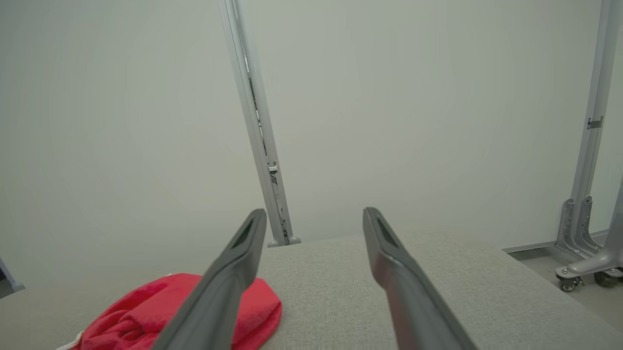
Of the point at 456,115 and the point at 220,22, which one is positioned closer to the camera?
the point at 220,22

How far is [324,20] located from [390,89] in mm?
256

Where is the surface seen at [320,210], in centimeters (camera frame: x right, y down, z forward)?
(3.4, 5.5, 79.7)

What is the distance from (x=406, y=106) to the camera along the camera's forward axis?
693 mm

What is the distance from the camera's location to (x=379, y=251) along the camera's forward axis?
8.2 cm

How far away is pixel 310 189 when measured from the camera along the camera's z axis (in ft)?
2.54

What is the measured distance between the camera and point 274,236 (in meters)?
0.82

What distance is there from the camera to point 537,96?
2.217ft

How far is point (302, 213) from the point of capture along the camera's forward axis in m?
0.80

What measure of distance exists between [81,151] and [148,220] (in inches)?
10.89

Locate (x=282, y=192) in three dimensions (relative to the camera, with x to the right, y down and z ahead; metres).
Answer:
(-0.093, -0.007, 0.774)

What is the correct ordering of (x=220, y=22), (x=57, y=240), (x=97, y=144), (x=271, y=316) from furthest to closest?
(x=57, y=240)
(x=97, y=144)
(x=220, y=22)
(x=271, y=316)

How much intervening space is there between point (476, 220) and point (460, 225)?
0.179 feet

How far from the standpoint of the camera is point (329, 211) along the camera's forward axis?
79.7cm

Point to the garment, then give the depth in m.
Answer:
(155, 307), 0.246 m

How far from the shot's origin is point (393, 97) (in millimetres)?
686

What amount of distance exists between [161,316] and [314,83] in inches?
25.20

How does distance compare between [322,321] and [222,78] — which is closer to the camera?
[322,321]
